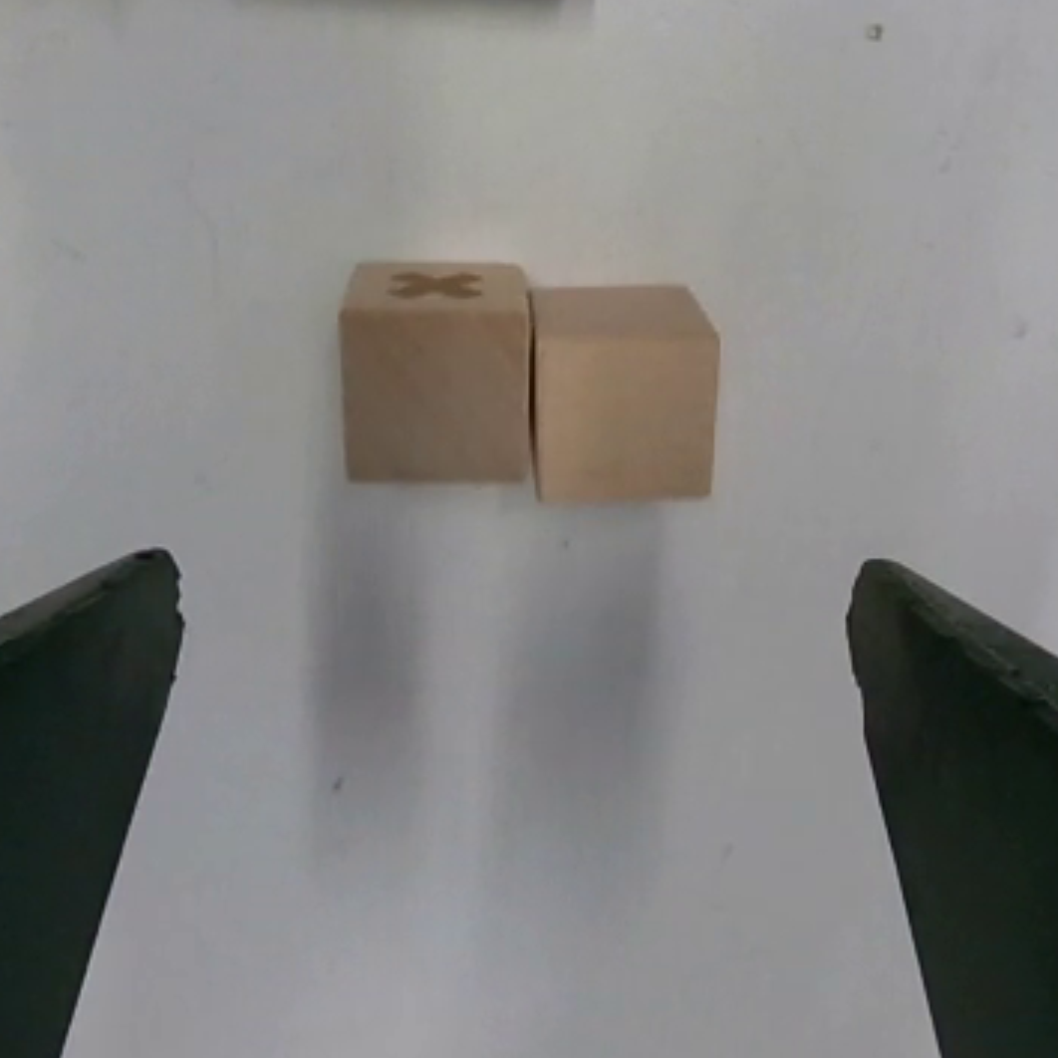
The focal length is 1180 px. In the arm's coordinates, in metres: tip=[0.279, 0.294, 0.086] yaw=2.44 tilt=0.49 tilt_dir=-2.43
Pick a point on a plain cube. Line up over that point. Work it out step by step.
Plain cube: pixel (626, 354)
Going straight down, the gripper lands at: (498, 438)
Offset right in the image: about 0.020 m
Offset up in the image: about 0.013 m
Image right, in the arm's axes = (cos(yaw), sin(yaw)) = (cos(2.44), sin(2.44)) = (-0.764, 0.645)
Image up, in the arm's axes = (-sin(yaw), cos(yaw)) = (-0.645, -0.764)
Move = offset right * image right + offset up * image up = 0.020 * (-0.764, 0.645) + 0.013 * (-0.645, -0.764) = (-0.024, 0.003) m
Target = tip + move = (0.279, 0.294) + (-0.024, 0.003) = (0.255, 0.297) m
Length of the move = sqrt((-0.024)^2 + 0.003^2) = 0.024 m
Lined up already (within 0.02 m)? 0.024 >= 0.02, so no
